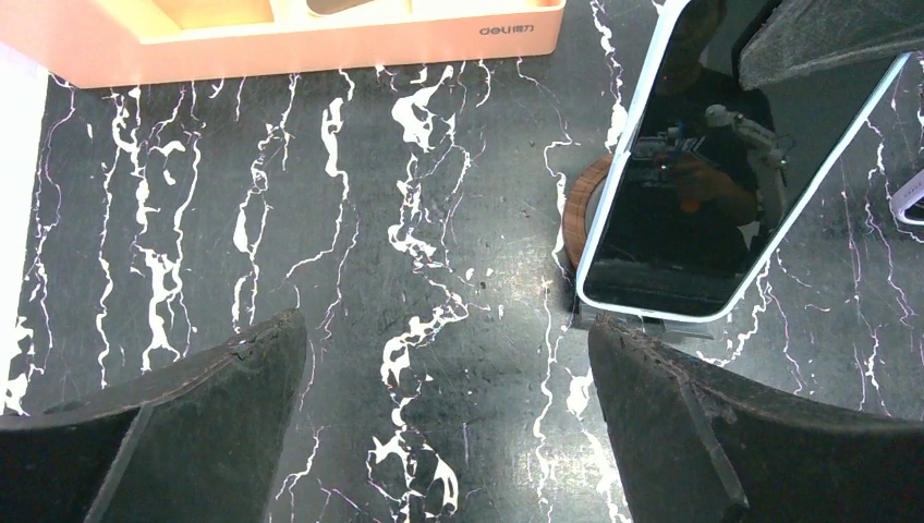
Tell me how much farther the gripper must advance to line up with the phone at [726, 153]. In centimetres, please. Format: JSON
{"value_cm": 6.1}

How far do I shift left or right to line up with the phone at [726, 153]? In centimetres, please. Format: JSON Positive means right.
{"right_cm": 10.3}

